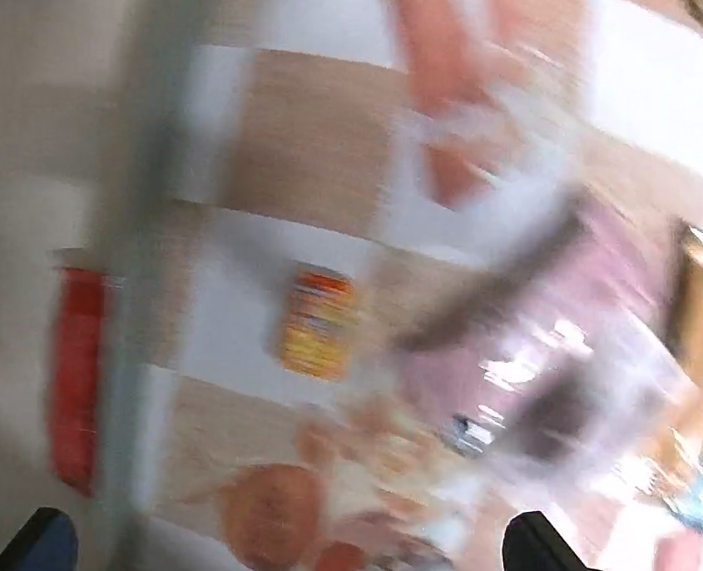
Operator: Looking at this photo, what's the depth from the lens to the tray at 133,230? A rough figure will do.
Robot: 15 centimetres.
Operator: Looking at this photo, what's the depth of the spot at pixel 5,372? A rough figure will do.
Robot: 16 centimetres.
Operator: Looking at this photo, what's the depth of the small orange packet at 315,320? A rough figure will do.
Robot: 15 centimetres.
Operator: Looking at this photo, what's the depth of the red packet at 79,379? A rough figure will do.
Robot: 16 centimetres.
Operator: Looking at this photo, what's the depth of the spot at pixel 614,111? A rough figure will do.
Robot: 13 centimetres.
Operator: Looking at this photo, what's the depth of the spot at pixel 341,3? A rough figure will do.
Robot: 15 centimetres.
